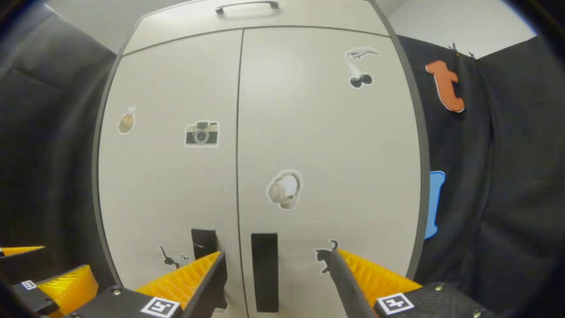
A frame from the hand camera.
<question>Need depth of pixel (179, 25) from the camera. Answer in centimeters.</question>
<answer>~24.8 cm.</answer>
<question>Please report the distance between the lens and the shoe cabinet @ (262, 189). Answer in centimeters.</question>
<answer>~21.7 cm.</answer>
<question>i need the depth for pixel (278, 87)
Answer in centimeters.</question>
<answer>~22.8 cm.</answer>
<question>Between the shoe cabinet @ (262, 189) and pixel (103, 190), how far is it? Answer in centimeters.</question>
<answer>~25.2 cm.</answer>
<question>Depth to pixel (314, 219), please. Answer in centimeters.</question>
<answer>~21.1 cm.</answer>
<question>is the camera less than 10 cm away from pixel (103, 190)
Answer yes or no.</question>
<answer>No.</answer>
